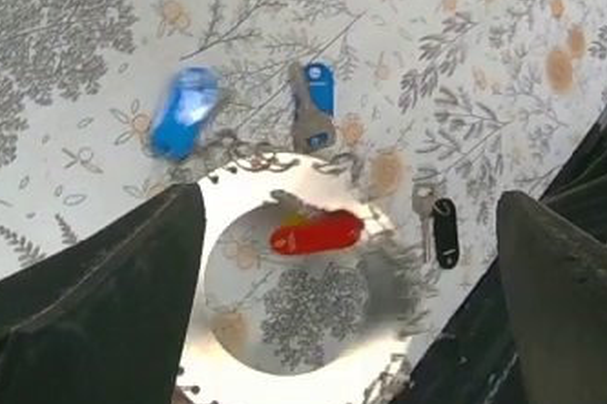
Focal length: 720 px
**Which way should I push the red-tagged key at (334, 232) to get it farther from the blue tag at (192, 99): left or right, from the camera's view?
1. right
2. left**
1. right

**Which horizontal direction in the image must a gripper holding the red-tagged key at (334, 232) go to deliver it to the blue tag at (192, 99), right or left?
1. right
2. left**
2. left

